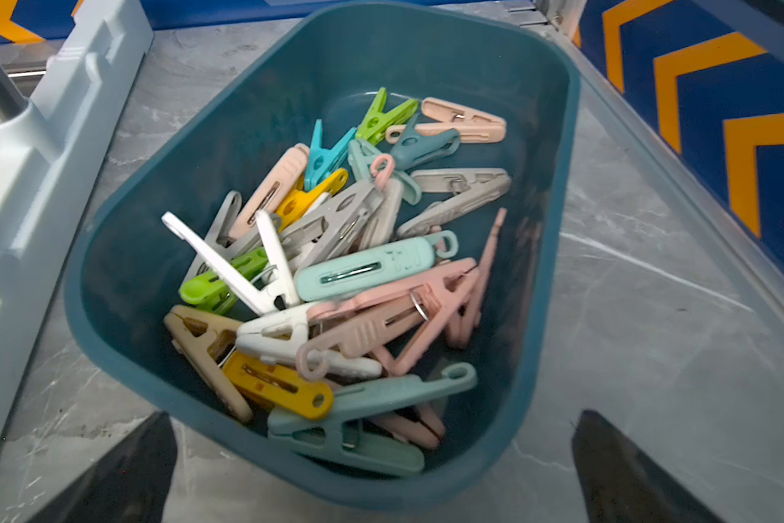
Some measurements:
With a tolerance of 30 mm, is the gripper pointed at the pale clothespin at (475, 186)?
no
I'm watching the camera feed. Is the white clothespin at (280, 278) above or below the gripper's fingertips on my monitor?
The white clothespin at (280, 278) appears above the gripper's fingertips in the picture.
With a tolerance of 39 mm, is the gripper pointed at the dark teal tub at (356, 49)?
no
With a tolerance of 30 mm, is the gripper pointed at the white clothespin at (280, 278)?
no
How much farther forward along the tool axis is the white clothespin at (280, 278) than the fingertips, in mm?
About 86 mm, forward only.
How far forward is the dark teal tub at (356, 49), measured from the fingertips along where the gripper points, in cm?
About 24.0 cm.
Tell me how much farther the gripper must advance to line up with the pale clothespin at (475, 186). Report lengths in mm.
Around 151 mm forward.
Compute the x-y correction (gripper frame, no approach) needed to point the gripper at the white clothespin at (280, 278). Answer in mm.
Shift 44 mm left and 21 mm down.
